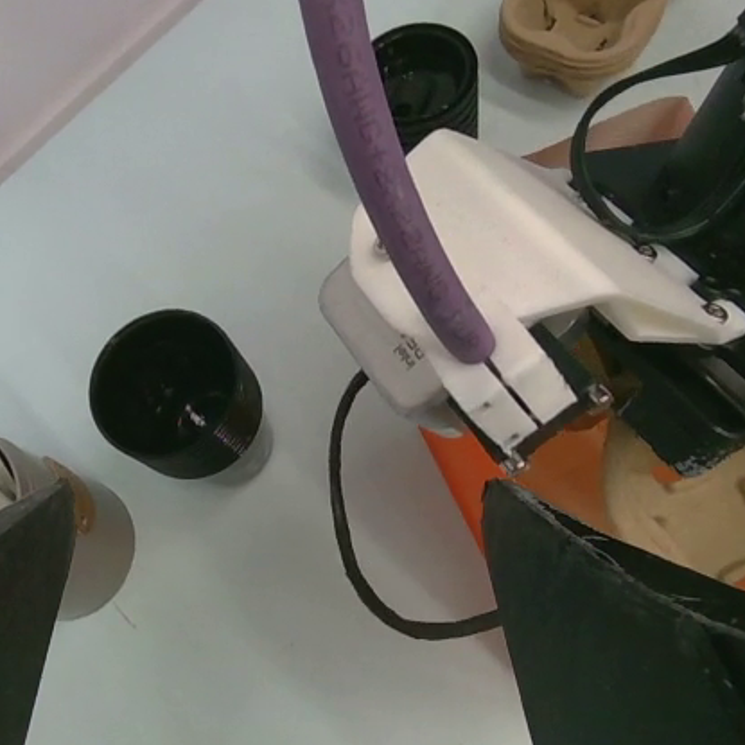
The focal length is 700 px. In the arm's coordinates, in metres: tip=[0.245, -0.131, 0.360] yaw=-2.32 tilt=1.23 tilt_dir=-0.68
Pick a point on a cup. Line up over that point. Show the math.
Cup: at (175, 392)
Where the gripper would land: (394, 612)
Offset right in the image ≈ -0.129 m
Offset up in the image ≈ 0.137 m
Image right, in the arm's axes = (cos(yaw), sin(yaw)) = (cos(-2.32), sin(-2.32)) = (-0.681, -0.732)
Image up, in the arm's axes = (-sin(yaw), cos(yaw)) = (0.732, -0.681)
Move = offset right × image right + offset up × image up = -0.129 × (-0.681, -0.732) + 0.137 × (0.732, -0.681) = (0.188, 0.001) m
Target = tip + move = (0.245, -0.131) + (0.188, 0.001) = (0.433, -0.130) m
Distance to move = √(0.188² + 0.001²) = 0.188 m
Lined up before the move (within 0.02 m)? 0.188 ≥ 0.02, so no
